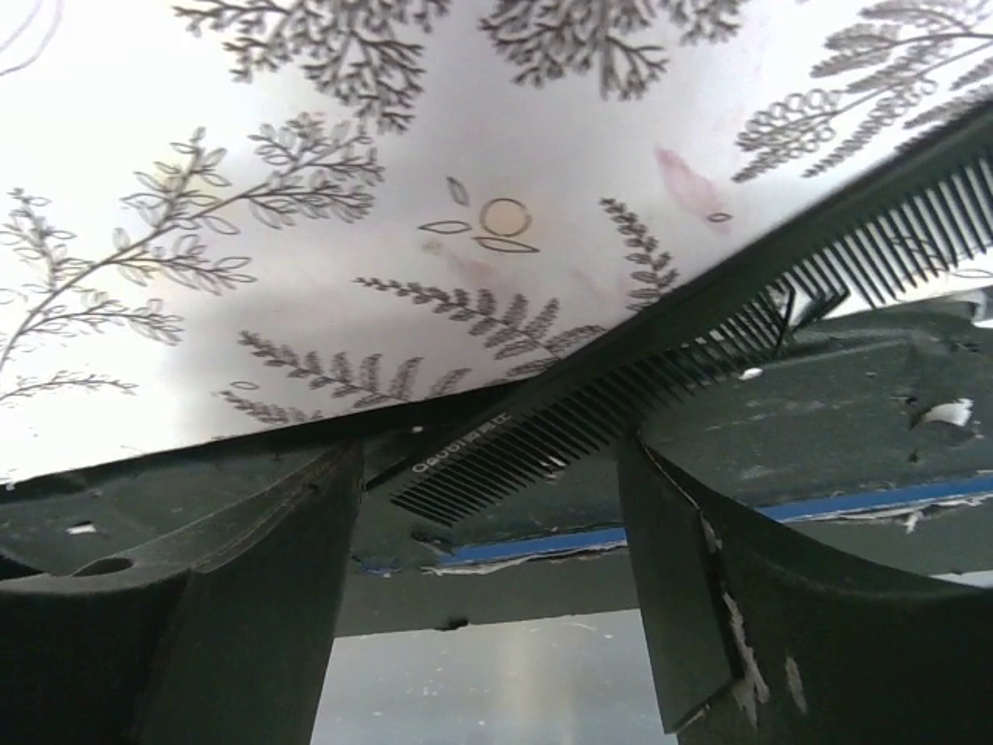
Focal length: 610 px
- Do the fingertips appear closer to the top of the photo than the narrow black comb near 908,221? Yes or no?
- No.
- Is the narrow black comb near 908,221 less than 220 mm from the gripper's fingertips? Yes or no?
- Yes.
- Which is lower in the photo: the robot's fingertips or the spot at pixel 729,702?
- The spot at pixel 729,702.
